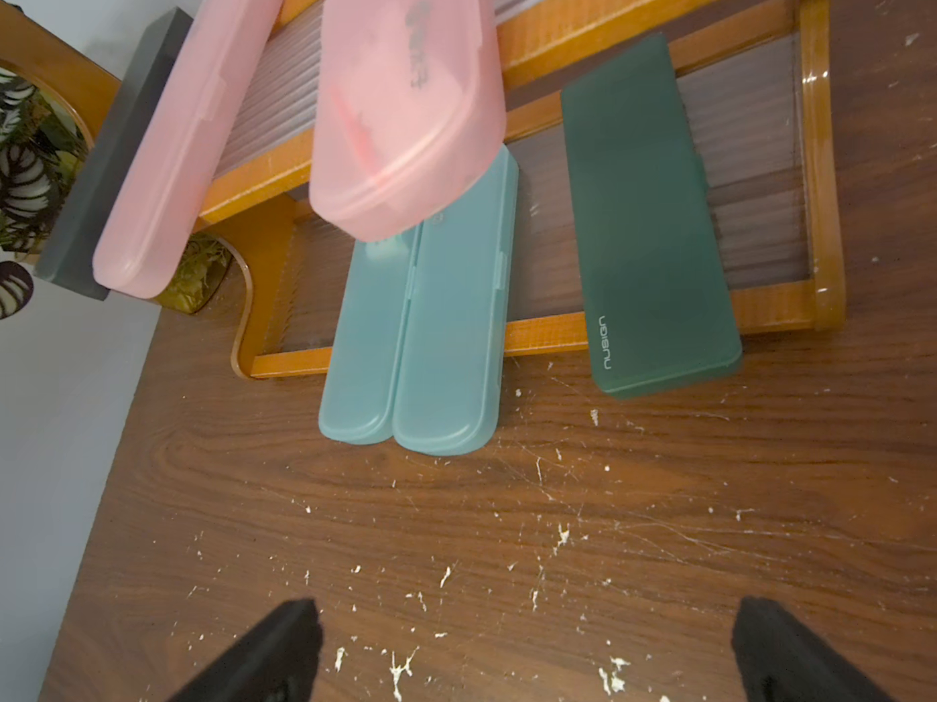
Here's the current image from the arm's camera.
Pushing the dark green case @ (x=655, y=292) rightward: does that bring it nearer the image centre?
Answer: no
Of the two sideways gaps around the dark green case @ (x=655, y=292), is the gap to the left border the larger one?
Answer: yes
